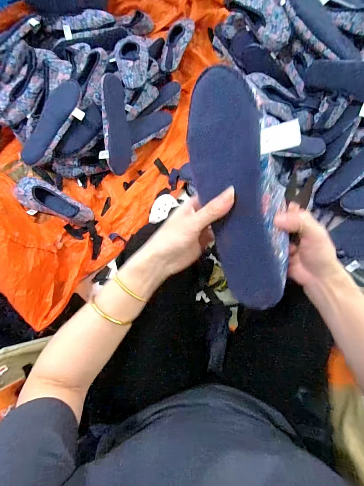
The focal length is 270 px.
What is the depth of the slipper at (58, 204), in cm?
84.3
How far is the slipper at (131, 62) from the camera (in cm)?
83.7
